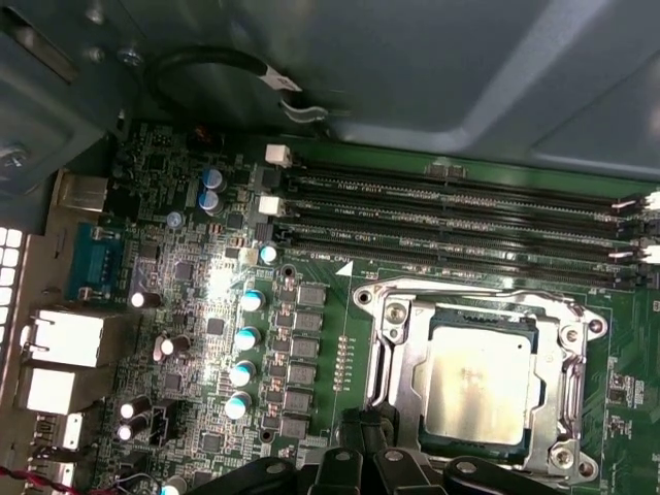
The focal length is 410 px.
Input: What's the depth of point (55, 400) in this frame? Round it.
Output: 14 centimetres
Input: For this image, determine the depth of point (339, 377). Round it.
Output: 16 centimetres
Input: So how far away from us is point (530, 166) in this picture? Round it.
Output: 17 centimetres
Input: I'm checking: point (376, 68) further than 30 centimetres from the camera?
Output: no
Input: Out of the cpu cover near (396, 350) and point (15, 224), which is closer in?
Output: point (15, 224)
Input: What's the camera depth reading for the thin metal lever rod near (474, 294)? Round it.
Output: 16 centimetres
Input: Is the separation between point (394, 330) and the camera under 30 centimetres?
Output: yes
Input: How much distance separates the camera from point (529, 433)? Round it.
Output: 16 centimetres
